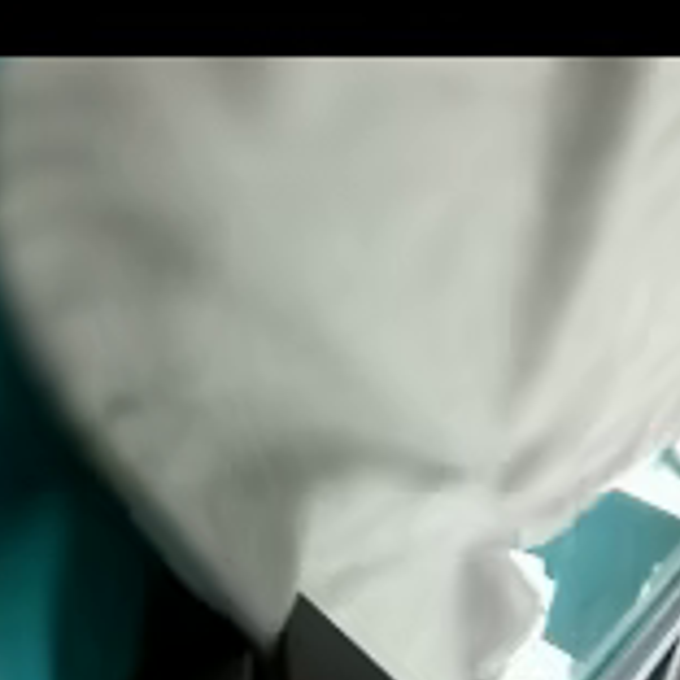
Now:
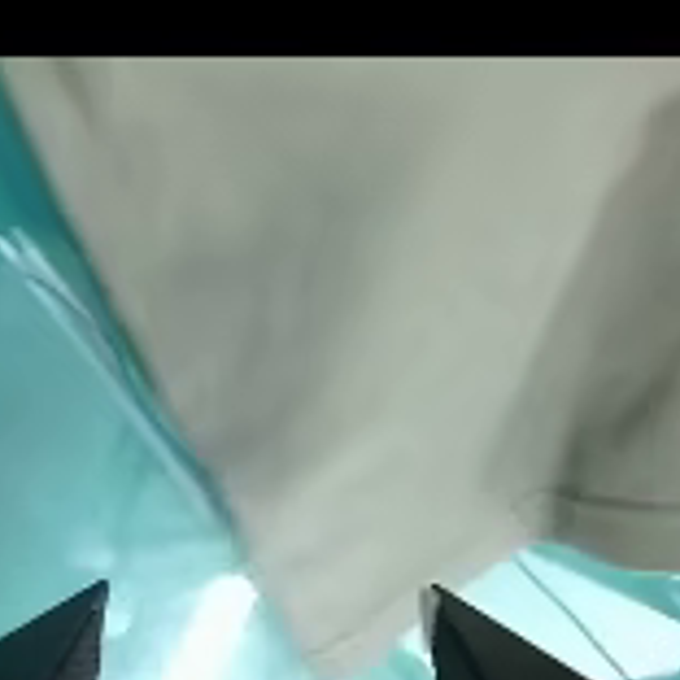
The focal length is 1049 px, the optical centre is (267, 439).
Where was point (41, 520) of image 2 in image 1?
out of view
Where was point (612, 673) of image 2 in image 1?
out of view
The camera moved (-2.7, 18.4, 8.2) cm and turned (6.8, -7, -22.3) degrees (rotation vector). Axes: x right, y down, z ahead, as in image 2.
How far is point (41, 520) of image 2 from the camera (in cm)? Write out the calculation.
Same point in image 1: out of view, so can't triangulate
Estimated depth ≈ 22.2 cm
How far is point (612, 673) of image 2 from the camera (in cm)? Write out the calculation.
Same point in image 1: out of view, so can't triangulate
Estimated depth ≈ 41.0 cm
